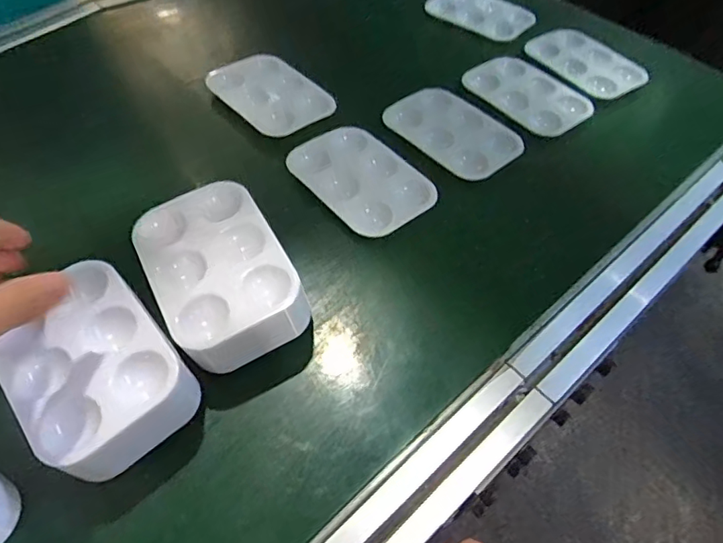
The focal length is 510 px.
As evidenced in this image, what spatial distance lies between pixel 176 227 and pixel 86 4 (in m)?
0.432

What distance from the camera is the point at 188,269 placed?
1.144 feet

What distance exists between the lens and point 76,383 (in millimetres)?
306

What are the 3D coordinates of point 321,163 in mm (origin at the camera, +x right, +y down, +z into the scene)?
(-35, -94, 449)

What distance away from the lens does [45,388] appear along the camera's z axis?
0.305 meters

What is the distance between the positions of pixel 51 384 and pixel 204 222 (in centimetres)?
13.8

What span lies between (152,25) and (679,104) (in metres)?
0.609

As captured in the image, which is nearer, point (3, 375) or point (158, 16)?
point (3, 375)

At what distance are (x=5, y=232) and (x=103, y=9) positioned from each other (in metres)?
0.413

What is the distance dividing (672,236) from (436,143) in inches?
9.00

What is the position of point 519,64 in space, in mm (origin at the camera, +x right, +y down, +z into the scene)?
(175, -229, 569)

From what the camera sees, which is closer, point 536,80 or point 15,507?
point 15,507

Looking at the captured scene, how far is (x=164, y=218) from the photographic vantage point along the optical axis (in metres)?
0.368

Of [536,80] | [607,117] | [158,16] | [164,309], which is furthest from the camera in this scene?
[607,117]

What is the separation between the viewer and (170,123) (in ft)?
1.888

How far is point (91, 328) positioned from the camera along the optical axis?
32.4cm

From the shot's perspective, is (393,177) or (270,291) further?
(393,177)

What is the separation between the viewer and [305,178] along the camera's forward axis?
1.427 ft

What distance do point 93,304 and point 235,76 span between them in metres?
0.295

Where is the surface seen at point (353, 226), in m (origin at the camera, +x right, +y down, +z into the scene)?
(-0.007, -0.037, 0.413)

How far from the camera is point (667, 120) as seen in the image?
0.619 metres

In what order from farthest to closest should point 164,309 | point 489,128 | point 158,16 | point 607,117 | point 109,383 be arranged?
1. point 607,117
2. point 158,16
3. point 489,128
4. point 164,309
5. point 109,383

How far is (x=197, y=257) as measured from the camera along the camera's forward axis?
35.2 cm
